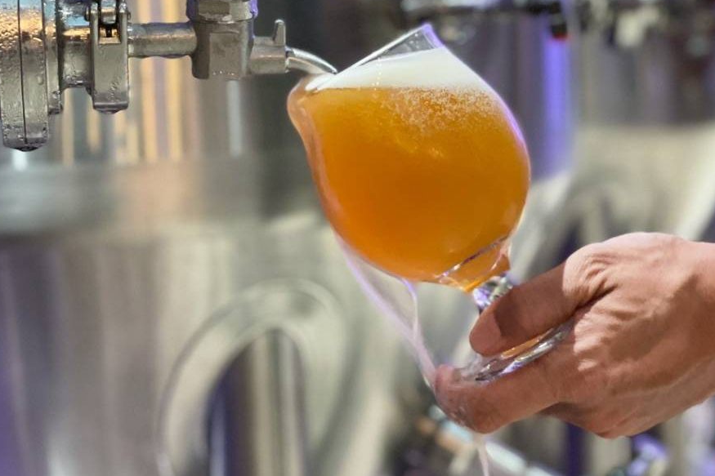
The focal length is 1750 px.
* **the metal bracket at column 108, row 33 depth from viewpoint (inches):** 31
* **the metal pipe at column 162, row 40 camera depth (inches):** 32
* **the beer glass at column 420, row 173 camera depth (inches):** 32
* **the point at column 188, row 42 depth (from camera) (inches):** 32
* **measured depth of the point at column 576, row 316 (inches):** 33
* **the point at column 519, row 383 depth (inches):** 32
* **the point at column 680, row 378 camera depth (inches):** 34
